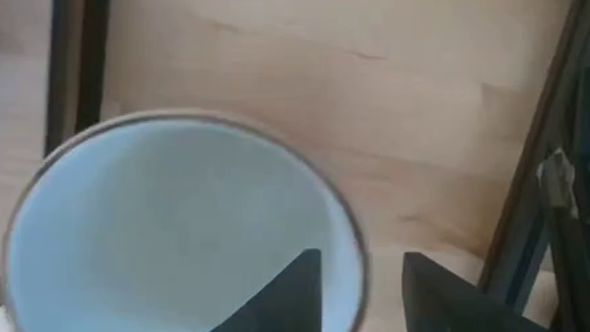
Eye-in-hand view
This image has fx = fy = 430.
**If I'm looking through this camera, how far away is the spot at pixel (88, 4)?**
I'd estimate 19.4 cm.

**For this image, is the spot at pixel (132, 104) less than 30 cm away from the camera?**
yes

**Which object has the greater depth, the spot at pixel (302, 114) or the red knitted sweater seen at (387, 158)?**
I can't tell, because I don't see any red knitted sweater.

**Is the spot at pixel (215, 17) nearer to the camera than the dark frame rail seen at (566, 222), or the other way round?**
That's the dark frame rail seen at (566, 222).

